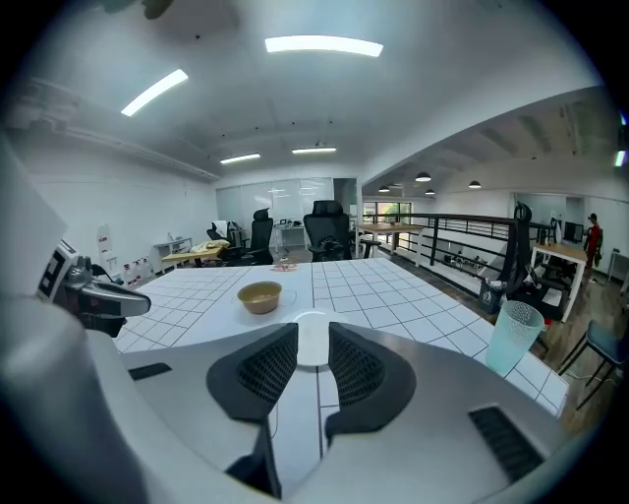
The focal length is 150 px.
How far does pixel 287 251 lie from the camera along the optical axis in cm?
457.3

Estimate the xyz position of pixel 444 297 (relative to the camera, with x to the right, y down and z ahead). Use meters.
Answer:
(0.375, 0.139, 0.327)

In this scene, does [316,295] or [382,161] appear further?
[382,161]

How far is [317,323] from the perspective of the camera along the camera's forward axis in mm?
305

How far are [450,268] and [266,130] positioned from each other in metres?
5.669

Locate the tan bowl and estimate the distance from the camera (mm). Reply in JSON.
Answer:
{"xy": [260, 294], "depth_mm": 409}

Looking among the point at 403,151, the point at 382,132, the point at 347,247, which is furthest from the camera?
the point at 382,132

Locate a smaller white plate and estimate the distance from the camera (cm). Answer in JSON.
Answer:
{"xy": [313, 320], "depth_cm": 31.5}

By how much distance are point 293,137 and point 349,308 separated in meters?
5.378

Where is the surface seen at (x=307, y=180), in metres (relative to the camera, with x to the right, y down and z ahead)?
(-0.174, -2.388, 4.952)

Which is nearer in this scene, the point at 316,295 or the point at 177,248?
the point at 316,295

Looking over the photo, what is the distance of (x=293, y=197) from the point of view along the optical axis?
5059mm

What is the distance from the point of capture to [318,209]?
1538mm

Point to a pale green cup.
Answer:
[512,337]

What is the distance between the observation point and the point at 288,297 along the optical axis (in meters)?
0.422

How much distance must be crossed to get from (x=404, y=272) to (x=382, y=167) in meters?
4.070

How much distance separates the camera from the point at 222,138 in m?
3.620

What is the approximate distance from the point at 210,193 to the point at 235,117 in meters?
2.930

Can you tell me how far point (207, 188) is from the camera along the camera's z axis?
4.610 metres

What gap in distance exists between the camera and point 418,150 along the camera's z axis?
2.128 metres
